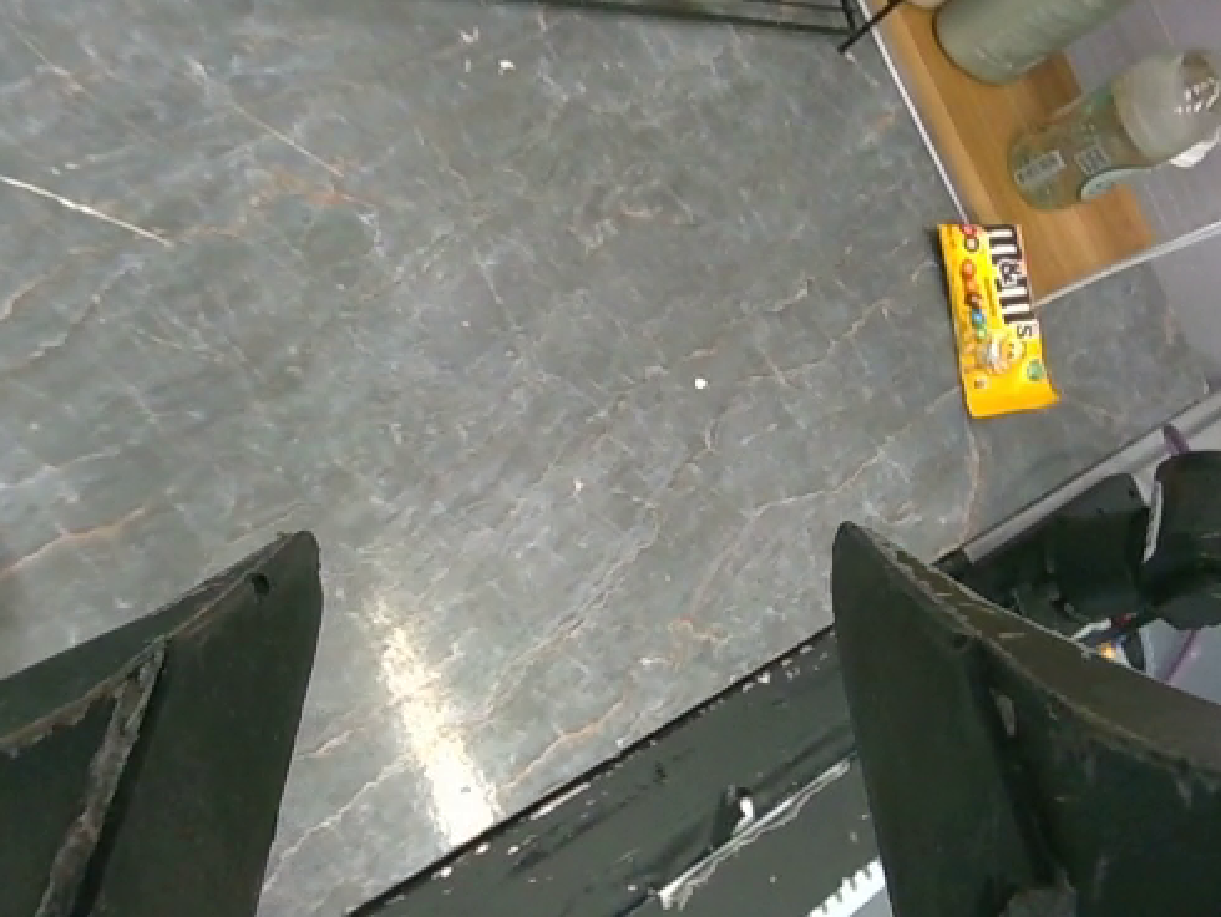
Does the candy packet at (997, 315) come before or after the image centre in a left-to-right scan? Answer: After
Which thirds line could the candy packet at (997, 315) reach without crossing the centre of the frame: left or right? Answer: Right
